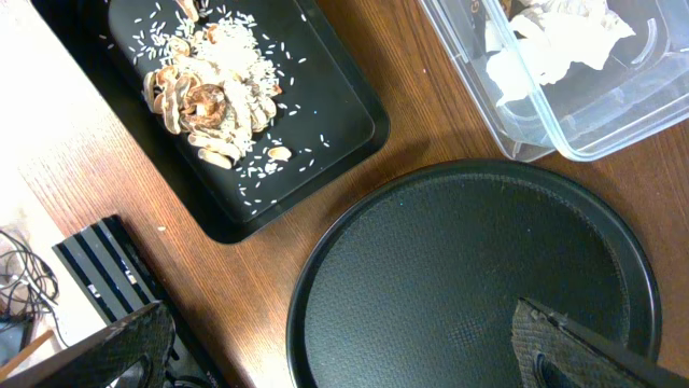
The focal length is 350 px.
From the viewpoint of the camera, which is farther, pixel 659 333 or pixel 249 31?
pixel 659 333

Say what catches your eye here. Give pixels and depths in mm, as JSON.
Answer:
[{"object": "crumbs", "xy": [210, 97], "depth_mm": 307}]

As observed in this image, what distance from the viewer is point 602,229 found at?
1.088 ft

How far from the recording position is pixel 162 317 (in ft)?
0.29

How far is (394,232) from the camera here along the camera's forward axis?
34.3cm

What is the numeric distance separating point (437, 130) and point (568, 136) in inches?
4.68

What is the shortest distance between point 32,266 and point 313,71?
1162 millimetres

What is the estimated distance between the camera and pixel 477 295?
35.3cm

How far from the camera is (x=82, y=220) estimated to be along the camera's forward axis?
1.134 ft

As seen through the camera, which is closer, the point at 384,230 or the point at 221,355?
the point at 384,230

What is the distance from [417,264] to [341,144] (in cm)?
14.0

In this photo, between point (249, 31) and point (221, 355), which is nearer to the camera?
point (249, 31)

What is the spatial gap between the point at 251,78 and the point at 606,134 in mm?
281

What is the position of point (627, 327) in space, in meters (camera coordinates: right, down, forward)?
(0.288, 0.135, 0.354)

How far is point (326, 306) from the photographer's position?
35.6 centimetres

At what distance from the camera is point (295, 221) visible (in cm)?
34.4

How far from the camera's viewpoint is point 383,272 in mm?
350

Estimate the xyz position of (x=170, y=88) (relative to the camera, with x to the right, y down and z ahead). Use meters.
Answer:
(-0.157, -0.095, 0.312)
